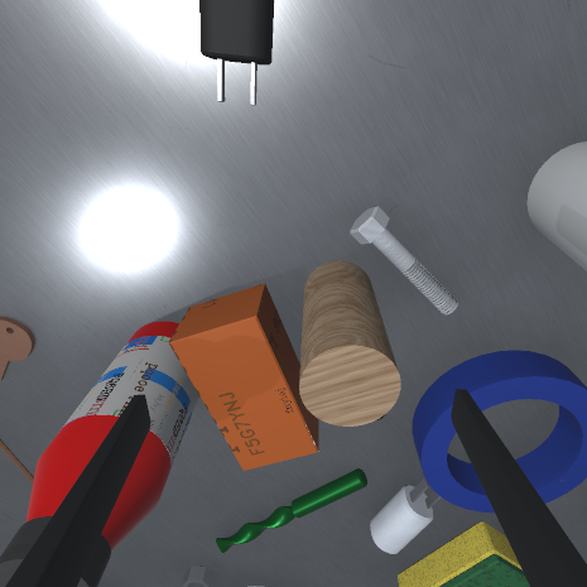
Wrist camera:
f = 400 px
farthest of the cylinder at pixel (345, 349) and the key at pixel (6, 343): The key.
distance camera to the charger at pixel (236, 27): 14.1 cm.
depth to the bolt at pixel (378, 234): 18.2 cm.
